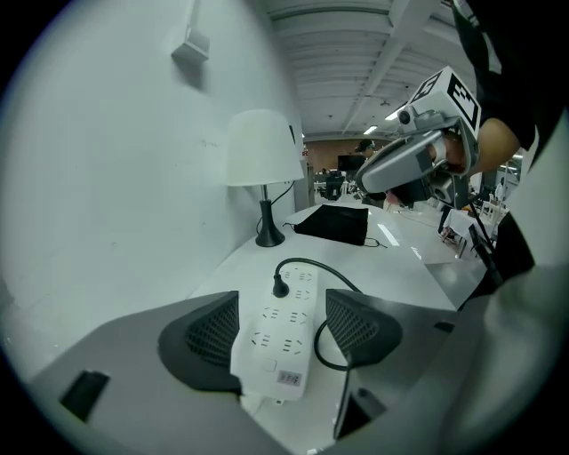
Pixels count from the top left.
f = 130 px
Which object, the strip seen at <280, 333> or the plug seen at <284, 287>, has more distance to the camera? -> The plug.
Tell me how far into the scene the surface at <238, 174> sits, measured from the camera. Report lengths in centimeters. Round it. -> 27 cm.
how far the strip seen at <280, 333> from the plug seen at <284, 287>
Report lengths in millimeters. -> 71 mm.
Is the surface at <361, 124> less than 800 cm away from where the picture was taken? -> Yes.
